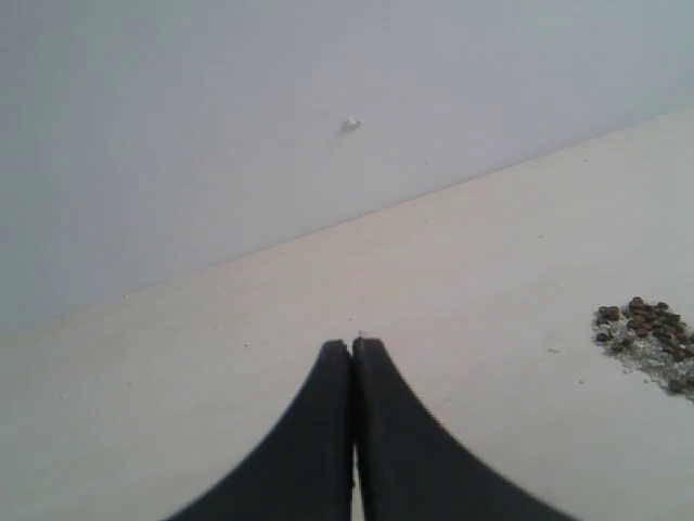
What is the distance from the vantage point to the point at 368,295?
538mm

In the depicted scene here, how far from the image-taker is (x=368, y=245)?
0.636 m

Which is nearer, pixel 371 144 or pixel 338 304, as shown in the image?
pixel 338 304

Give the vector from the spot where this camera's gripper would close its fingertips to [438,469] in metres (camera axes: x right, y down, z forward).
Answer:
(0.010, -0.002, -0.051)

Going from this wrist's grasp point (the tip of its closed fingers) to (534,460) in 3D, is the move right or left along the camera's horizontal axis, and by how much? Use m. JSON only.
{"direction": "right", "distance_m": 0.113}

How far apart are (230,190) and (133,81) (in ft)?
0.521

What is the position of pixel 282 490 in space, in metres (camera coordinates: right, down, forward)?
(-0.008, 0.030, 0.065)

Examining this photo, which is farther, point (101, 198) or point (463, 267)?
point (101, 198)

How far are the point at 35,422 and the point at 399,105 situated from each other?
50.7 cm

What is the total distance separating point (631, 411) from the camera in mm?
342

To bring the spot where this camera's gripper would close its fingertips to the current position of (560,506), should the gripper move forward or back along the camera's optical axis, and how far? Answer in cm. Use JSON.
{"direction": "forward", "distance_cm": 18.0}

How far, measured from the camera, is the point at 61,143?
0.587 metres

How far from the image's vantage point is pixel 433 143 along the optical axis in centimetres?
68.6

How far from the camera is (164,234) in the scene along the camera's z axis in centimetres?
66.0

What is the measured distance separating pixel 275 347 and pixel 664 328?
0.319 m

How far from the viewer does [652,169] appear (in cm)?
62.3

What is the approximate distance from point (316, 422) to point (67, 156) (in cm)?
60.5

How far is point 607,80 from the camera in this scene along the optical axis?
70.2 cm

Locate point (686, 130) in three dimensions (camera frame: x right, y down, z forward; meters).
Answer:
(0.437, -0.135, 0.689)

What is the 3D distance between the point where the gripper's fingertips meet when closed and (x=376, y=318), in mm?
385

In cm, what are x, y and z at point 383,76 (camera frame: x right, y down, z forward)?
(4.5, -18.8, 63.2)

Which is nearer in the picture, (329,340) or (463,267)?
(329,340)

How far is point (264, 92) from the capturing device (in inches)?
23.99

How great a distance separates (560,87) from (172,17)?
0.474 meters

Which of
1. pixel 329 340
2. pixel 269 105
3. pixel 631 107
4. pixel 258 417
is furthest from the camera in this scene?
pixel 631 107

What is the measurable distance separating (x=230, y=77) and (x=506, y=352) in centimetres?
40.7

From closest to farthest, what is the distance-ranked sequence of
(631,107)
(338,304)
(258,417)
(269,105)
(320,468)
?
(320,468) < (258,417) < (338,304) < (269,105) < (631,107)
